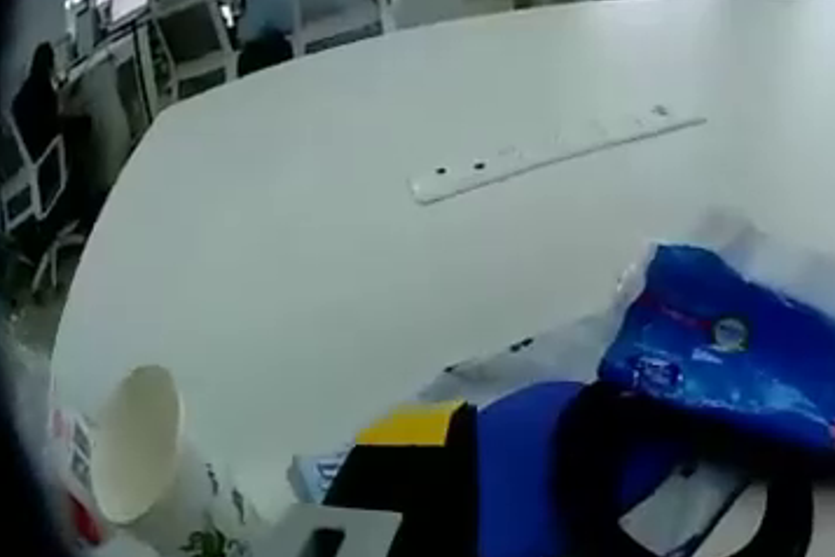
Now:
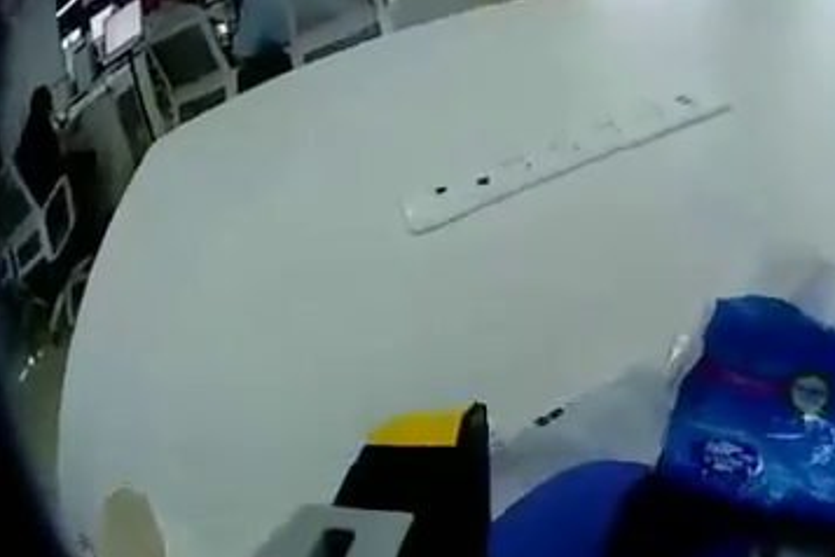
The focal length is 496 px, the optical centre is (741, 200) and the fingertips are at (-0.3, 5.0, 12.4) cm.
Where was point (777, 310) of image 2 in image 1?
[705, 259]
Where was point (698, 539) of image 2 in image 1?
[628, 442]
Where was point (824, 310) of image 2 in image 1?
[746, 265]
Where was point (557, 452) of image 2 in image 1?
[525, 372]
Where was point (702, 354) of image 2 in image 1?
[645, 288]
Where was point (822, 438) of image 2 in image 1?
[738, 367]
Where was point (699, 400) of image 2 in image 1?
[640, 325]
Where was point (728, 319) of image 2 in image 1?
[666, 262]
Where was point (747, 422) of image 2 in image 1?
[677, 347]
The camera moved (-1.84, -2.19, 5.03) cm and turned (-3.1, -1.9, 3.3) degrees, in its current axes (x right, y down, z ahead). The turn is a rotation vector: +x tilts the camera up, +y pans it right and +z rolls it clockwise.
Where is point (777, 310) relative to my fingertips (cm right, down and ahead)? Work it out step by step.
Same point in image 1: (705, 259)
Lens distortion: small
Without the rotation = (705, 259) rotated by (3.1, 1.9, -3.3) degrees = (724, 233)
Parallax in y = 233 - 310 = -77 px
Pixels from centre = 233 - 200 = 33 px
Depth = (focal length * move down - pixels from centre * move ahead) / parallax = (496 * (-2.19) - 33 * 5.03) / (-77) = (-1086.24 - 165.99) / (-77) = -1252.23 / (-77) = 16.3 cm
Right of the camera = (x - centre x) * depth / focal length = (777 - 741) * 16.3 / 496 = 1.2 cm
Down from the camera = (y - centre y) * depth / focal length = (310 - 200) * 16.3 / 496 = 3.6 cm
From the fingertips = (right, down, depth) - fingertips = (1.2, 3.6, 16.3) - (-0.3, 5.0, 12.4) = (1.5, -1.4, 3.9) cm
Is that point where the fingertips would close? no
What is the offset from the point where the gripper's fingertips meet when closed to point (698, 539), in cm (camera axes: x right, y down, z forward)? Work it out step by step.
Same point in image 1: (628, 442)
Lens distortion: too large to triangulate
Depth ~ 13.9 cm
Right of the camera ~ -1.5 cm
Down from the camera ~ 11.5 cm
From the fingertips = (right, down, depth) - fingertips = (-1.5, 11.5, 13.9) - (-0.3, 5.0, 12.4) = (-1.2, 6.5, 1.5) cm
Is that point where the fingertips would close? no
